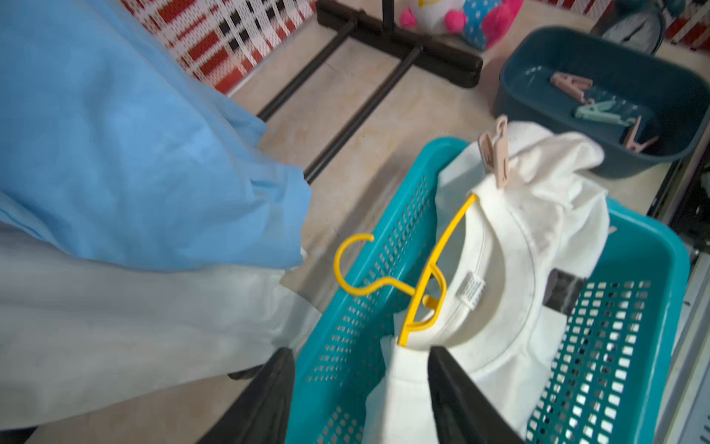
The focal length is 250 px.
> State the lateral offset of the basket at (600, 400) with respect to the gripper tips.
right 8.3 inches
> Approach-axis distance from fingertips to the basket at (600, 400), please.
2.6 inches
> Find how much the basket at (600, 400) is above or below the end effector axis, per the wrist camera.
down 5.6 inches
